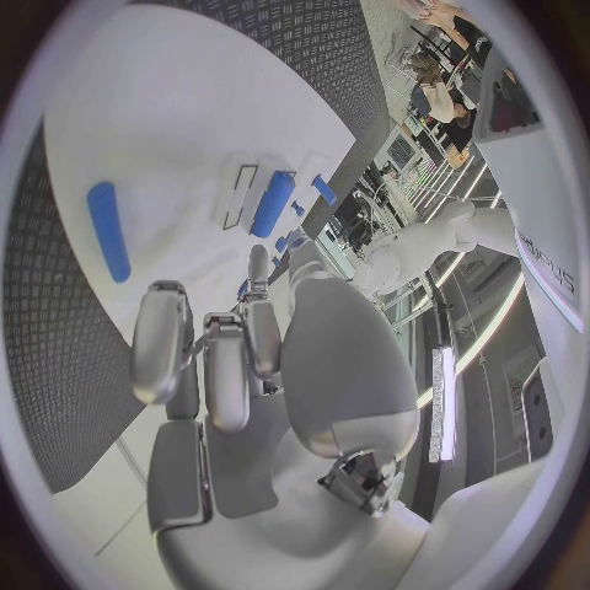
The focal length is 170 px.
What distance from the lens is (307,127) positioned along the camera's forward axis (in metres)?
0.140

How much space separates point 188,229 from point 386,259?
369mm

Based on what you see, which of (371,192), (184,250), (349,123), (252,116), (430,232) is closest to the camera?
(252,116)

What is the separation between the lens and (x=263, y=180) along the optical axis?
134 mm

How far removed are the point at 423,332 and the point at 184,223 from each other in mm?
2729

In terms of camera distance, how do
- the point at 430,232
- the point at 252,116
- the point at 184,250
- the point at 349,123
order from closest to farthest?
the point at 252,116, the point at 184,250, the point at 349,123, the point at 430,232

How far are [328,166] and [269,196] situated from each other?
175 mm

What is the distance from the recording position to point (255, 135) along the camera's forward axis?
0.104m

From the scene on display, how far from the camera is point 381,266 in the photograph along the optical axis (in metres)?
0.333

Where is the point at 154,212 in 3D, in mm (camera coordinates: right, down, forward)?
(-87, -42, 81)

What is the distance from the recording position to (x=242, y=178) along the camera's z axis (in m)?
0.114

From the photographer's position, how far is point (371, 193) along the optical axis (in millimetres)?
704

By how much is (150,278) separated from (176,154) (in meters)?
0.086

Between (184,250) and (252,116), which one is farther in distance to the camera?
(184,250)

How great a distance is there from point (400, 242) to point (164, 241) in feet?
1.421

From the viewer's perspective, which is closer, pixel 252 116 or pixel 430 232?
pixel 252 116

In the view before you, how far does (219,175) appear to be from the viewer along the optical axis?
106 millimetres

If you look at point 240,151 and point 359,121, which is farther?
point 359,121

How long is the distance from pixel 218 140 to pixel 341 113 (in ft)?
0.579

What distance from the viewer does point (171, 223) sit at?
0.323 ft

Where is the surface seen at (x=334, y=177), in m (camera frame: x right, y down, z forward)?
(0.105, -0.213, 0.334)

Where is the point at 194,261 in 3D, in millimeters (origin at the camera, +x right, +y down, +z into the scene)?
(-96, -27, 152)

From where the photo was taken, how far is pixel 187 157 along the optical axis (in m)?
0.077
